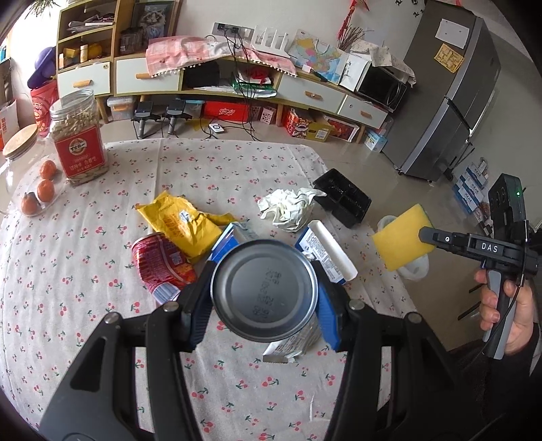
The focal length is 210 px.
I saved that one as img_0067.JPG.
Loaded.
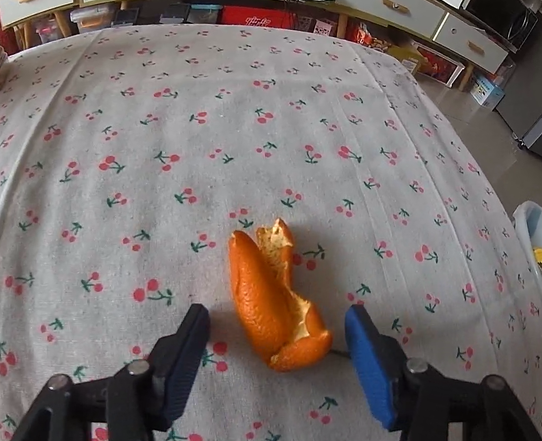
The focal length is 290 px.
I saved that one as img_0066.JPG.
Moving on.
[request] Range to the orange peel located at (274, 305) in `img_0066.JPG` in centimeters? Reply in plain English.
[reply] The distance between the lens and the orange peel located at (274, 305) in `img_0066.JPG` is 11.3 centimeters.
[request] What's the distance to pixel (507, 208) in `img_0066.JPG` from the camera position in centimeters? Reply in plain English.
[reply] Along the camera's viewing axis, pixel (507, 208) in `img_0066.JPG` is 75.4 centimeters out.
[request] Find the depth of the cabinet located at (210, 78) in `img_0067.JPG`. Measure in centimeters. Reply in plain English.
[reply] The z-distance from the camera to the cabinet located at (210, 78) in `img_0067.JPG` is 97.2 centimeters.
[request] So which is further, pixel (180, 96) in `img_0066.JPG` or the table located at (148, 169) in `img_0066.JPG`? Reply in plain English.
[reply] Of the pair pixel (180, 96) in `img_0066.JPG` and the table located at (148, 169) in `img_0066.JPG`, the one farther out is pixel (180, 96) in `img_0066.JPG`.
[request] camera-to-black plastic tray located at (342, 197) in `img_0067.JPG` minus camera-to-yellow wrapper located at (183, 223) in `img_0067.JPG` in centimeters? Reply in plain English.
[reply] Along the optical axis, the black plastic tray located at (342, 197) in `img_0067.JPG` lies beyond the yellow wrapper located at (183, 223) in `img_0067.JPG` by 12.3 centimeters.
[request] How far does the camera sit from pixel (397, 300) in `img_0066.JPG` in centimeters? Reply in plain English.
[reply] Pixel (397, 300) in `img_0066.JPG` is at a depth of 14.1 centimeters.
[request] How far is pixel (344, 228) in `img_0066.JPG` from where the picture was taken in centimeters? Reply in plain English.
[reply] The range from the camera to pixel (344, 228) in `img_0066.JPG` is 16.0 centimeters.
